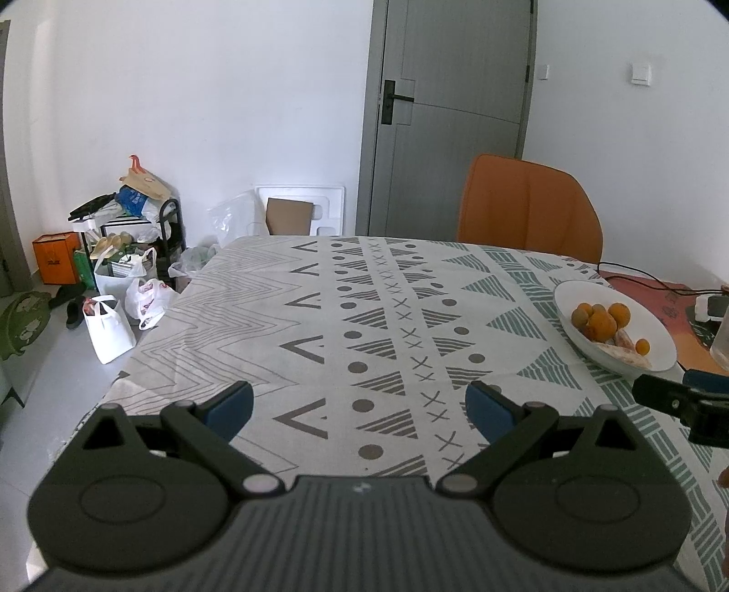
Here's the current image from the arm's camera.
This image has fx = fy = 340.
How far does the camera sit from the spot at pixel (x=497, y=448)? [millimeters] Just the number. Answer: 71
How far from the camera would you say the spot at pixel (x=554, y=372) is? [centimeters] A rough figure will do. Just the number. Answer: 32
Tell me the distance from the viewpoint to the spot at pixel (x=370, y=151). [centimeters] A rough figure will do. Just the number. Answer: 161
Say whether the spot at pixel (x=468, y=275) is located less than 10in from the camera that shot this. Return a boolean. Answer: False
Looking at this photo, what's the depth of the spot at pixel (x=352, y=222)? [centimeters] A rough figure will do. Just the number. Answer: 182
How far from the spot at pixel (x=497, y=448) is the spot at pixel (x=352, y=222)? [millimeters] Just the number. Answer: 1815
